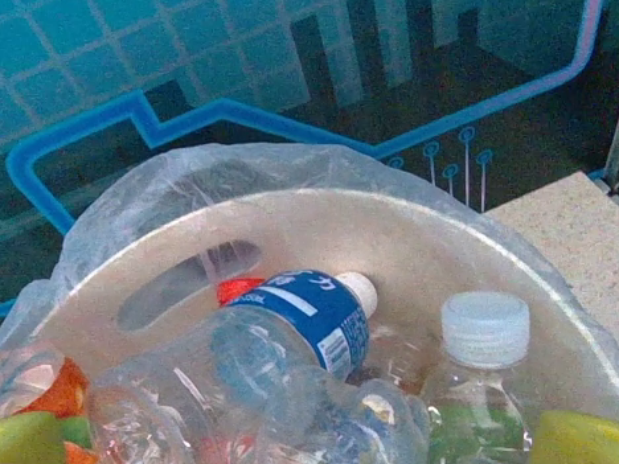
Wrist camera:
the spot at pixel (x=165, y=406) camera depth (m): 0.187
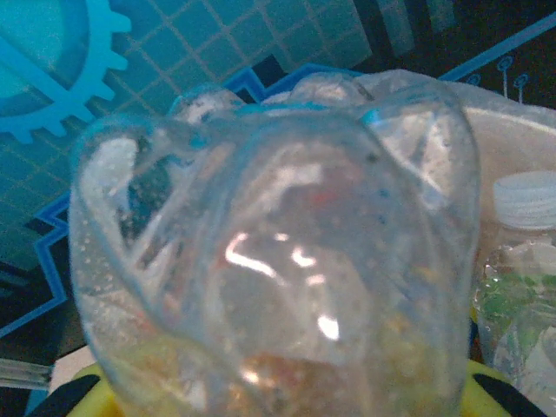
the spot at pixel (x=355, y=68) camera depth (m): 0.366
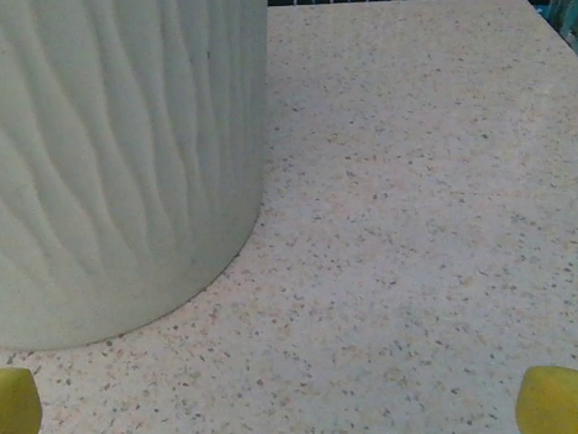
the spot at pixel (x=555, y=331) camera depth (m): 0.237
